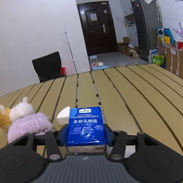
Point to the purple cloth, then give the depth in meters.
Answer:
[29, 125], 0.167 meters

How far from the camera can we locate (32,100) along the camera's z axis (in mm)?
349

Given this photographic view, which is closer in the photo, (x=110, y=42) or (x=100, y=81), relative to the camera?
(x=100, y=81)

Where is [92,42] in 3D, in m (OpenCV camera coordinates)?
(0.051, -1.843, 3.598)

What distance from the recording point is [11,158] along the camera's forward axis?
38 mm

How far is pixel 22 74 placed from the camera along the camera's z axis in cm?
160.6

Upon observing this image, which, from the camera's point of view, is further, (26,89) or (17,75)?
(17,75)

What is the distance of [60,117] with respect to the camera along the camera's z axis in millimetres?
207

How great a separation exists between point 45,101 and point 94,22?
3.923 meters

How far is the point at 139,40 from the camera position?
2.370 m

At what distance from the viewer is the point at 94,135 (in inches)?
4.48

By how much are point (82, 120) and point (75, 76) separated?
0.374m

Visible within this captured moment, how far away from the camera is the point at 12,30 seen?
1203 mm

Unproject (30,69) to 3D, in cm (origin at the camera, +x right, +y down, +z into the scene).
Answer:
(-106.3, -41.5, 158.8)

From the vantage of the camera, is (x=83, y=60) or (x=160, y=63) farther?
(x=160, y=63)

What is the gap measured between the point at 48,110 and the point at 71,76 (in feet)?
0.842

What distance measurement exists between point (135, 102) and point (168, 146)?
0.446ft

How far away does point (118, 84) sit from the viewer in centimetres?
34.0

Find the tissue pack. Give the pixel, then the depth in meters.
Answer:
(86,126), 0.124 meters
